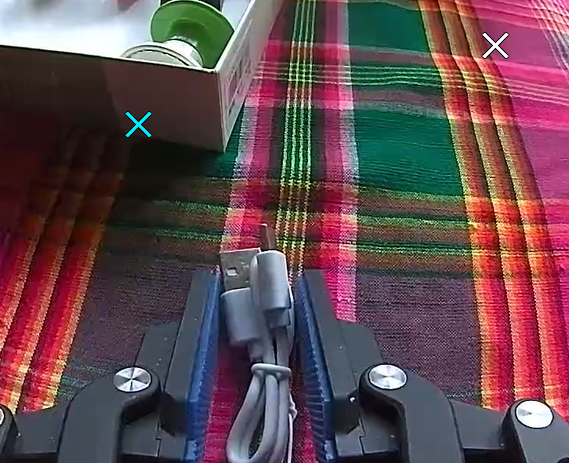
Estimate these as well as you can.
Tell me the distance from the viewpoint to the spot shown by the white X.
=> approximately 19.9 centimetres
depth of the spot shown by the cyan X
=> approximately 15.3 centimetres
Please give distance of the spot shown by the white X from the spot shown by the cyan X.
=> approximately 16.4 centimetres
